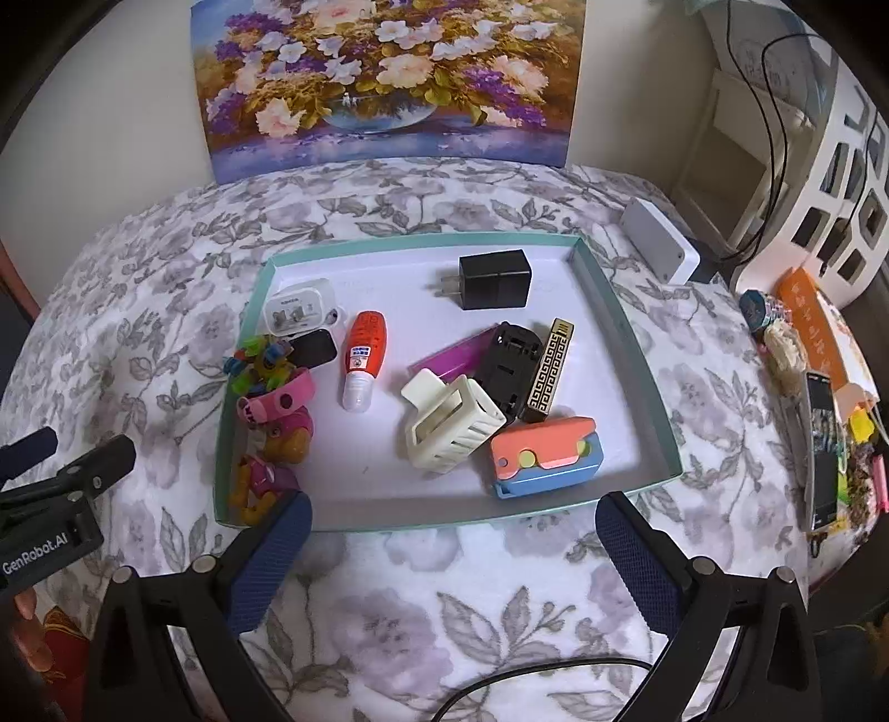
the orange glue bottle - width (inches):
1.0
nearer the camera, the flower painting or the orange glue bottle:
orange glue bottle
